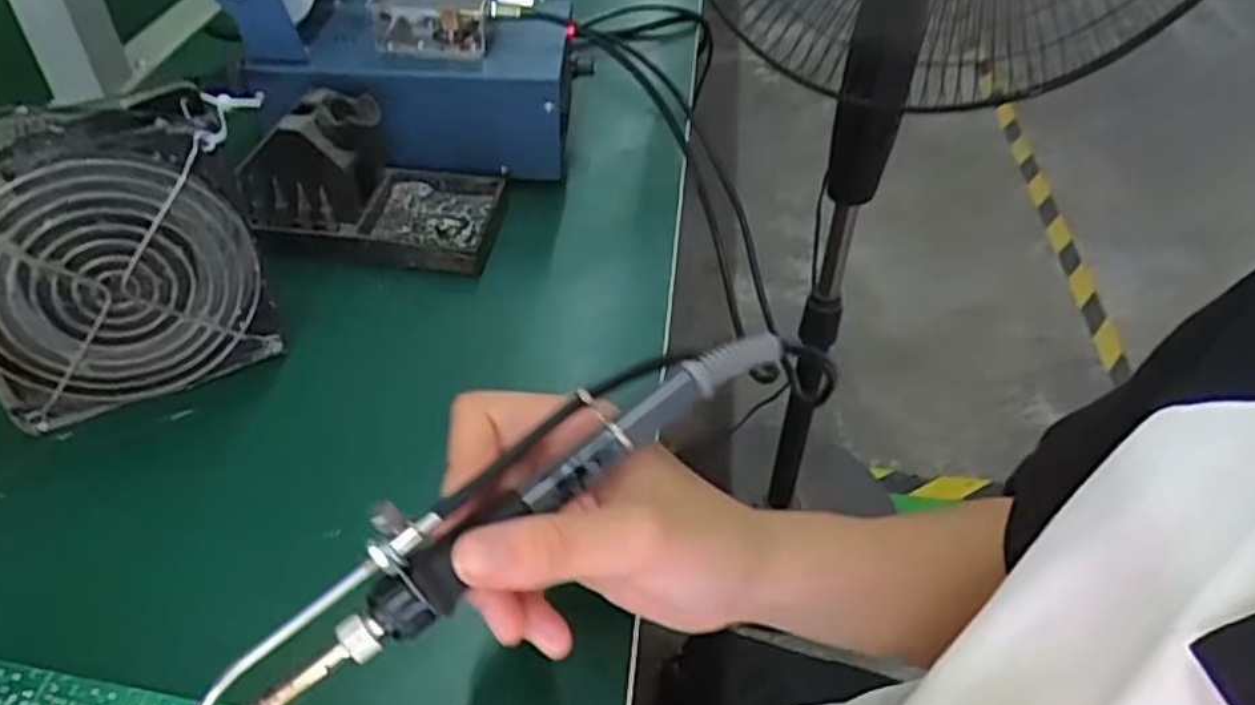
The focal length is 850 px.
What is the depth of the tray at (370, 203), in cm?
45.6
